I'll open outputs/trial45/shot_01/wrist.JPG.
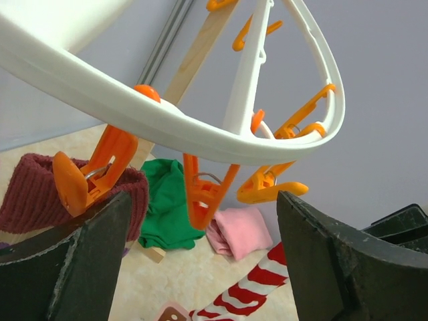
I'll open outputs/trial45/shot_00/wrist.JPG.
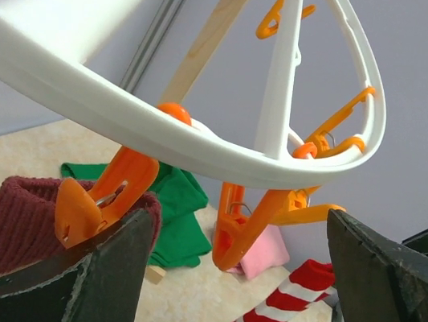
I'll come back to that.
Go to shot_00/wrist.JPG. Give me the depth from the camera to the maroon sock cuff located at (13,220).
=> Around 0.13 m
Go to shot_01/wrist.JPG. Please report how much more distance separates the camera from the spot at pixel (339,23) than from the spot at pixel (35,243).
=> Around 0.55 m
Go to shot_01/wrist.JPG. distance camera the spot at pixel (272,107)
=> Around 0.73 m
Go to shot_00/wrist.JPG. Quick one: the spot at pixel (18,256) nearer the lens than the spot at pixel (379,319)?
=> No
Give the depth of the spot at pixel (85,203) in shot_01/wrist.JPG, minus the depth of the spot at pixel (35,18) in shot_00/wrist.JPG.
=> 0.02 m
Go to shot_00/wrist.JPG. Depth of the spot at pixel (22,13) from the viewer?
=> Around 0.09 m
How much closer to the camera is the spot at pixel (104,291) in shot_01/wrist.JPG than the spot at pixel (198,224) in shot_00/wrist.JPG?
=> 0.58 m
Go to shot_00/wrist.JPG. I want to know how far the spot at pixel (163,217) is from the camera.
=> Around 0.59 m
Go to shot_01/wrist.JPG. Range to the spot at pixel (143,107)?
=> Around 0.09 m
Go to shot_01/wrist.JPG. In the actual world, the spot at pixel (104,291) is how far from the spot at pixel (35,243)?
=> Around 0.04 m
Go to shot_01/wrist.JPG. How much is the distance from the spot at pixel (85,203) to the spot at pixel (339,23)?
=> Around 0.68 m
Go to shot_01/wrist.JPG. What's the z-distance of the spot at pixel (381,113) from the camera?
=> Around 0.65 m
